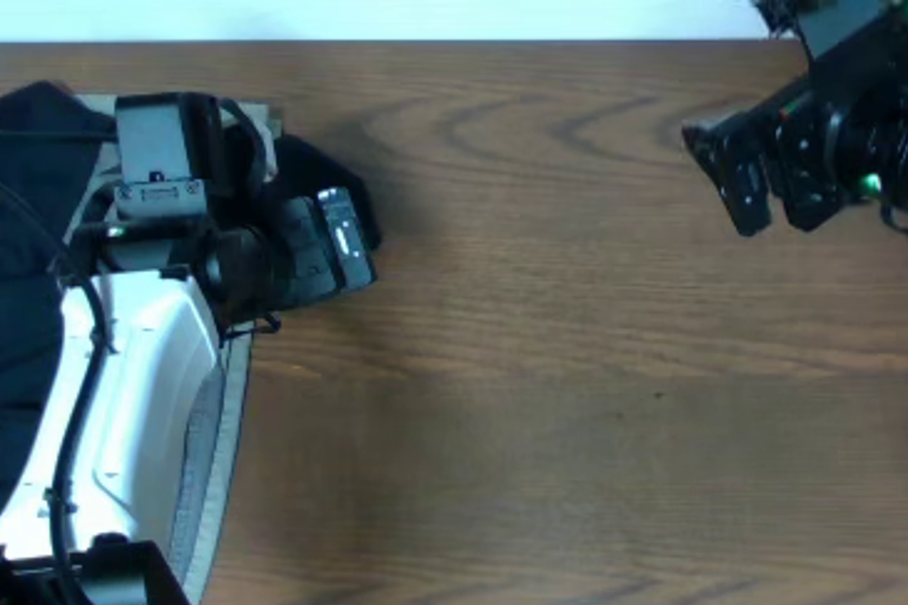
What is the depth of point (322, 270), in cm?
76.0
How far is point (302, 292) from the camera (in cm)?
76.5
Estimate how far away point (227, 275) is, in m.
0.617
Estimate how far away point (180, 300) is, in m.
0.562
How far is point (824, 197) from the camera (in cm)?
60.4
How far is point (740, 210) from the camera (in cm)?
61.3
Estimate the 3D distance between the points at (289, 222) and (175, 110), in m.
0.135
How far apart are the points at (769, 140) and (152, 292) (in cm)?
31.7
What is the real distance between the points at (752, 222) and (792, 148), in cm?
5.5
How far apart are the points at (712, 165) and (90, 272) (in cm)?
33.6
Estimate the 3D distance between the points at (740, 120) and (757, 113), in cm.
1.0
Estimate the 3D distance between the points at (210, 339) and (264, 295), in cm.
15.1
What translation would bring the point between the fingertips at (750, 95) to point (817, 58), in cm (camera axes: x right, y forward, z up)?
4.1, 0.5, 2.4
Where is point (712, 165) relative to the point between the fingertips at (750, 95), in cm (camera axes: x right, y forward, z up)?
-2.5, -2.7, -4.8
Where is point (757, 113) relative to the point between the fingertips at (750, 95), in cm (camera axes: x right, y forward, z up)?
-0.8, -8.9, -3.6
